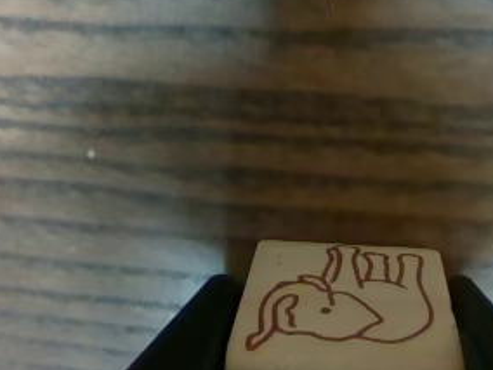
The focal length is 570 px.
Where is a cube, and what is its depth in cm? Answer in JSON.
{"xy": [346, 353], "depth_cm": 7.1}
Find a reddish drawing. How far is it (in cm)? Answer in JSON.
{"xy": [327, 306], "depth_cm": 7.9}
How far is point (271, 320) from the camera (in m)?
0.076
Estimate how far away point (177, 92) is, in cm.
9.0
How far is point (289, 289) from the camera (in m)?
0.083
